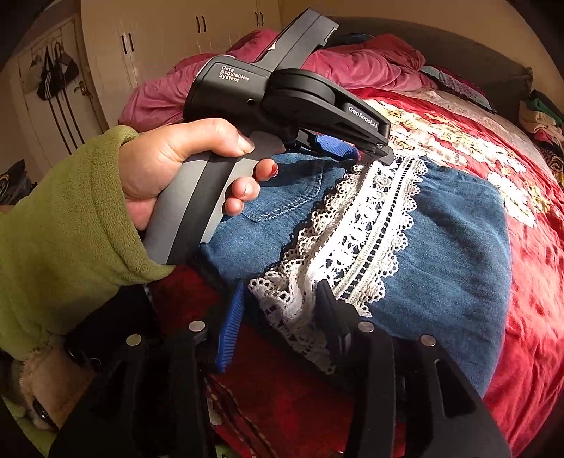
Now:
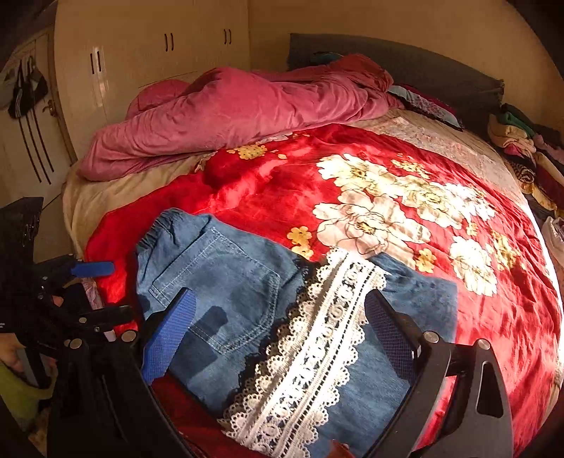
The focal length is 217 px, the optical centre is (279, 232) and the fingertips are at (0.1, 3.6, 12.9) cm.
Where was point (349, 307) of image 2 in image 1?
[395, 180]
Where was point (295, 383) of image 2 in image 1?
[345, 245]
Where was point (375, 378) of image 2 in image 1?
[437, 249]
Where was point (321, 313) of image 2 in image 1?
[368, 177]
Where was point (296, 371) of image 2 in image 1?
[346, 230]
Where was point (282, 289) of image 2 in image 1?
[328, 167]
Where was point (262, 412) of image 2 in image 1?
[304, 277]
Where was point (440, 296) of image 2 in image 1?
[483, 189]
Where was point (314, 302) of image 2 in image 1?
[361, 171]
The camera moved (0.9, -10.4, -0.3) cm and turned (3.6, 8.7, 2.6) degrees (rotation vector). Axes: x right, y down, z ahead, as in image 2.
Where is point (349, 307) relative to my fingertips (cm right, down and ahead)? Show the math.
Match in image 1: (395, 180)
Lens distortion: too large to triangulate
Depth by eye ≈ 17.7 cm
Right of the camera ≈ 6.2 cm
Down from the camera ≈ 6.7 cm
Offset = (right, down, depth) − fingertips = (6.2, 6.7, 17.7) − (0.1, 3.6, 12.9) = (6.1, 3.1, 4.8) cm
Between the fingers? no
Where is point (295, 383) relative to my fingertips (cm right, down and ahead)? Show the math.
Match in image 1: (345, 245)
Lens distortion: too large to triangulate
Depth by eye ≈ 13.9 cm
Right of the camera ≈ 1.3 cm
Down from the camera ≈ 11.8 cm
Offset = (right, down, depth) − fingertips = (1.3, 11.8, 13.9) − (0.1, 3.6, 12.9) = (1.2, 8.2, 1.0) cm
Between the fingers? no
